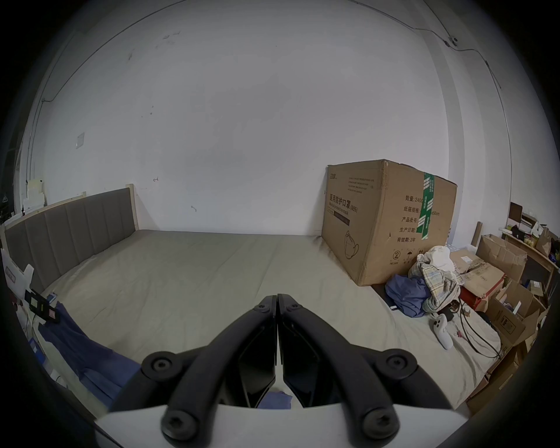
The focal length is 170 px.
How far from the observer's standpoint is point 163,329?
1.075ft

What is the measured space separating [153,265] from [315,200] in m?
1.041

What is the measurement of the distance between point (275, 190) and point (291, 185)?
0.113 meters

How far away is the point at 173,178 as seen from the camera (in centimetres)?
100.9

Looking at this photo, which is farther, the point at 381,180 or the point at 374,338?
the point at 381,180

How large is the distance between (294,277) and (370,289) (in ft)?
1.053

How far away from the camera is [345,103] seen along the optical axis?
0.915 m

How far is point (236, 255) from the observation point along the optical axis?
31.89 inches

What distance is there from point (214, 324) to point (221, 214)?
830 mm

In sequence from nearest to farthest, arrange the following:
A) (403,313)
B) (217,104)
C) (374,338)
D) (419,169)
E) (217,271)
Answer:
(374,338) → (403,313) → (217,271) → (217,104) → (419,169)

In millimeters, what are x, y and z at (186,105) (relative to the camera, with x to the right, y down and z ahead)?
(-670, -851, 857)

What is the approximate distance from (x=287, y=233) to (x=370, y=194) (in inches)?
27.76

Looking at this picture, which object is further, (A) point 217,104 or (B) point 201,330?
(A) point 217,104

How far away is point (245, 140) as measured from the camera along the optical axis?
976mm

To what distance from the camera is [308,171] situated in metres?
1.061

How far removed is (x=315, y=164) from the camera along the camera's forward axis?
104.7cm

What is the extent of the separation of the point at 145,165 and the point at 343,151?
1.491m

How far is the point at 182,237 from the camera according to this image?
38.70 inches

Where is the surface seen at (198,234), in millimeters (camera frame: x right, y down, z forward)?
(-565, 68, 1063)

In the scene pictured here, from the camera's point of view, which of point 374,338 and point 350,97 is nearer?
point 374,338

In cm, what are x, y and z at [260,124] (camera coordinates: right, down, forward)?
(-12.5, -65.0, 95.1)

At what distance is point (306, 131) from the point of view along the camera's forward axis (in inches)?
38.45

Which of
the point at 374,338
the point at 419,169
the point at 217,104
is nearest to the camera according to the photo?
the point at 374,338
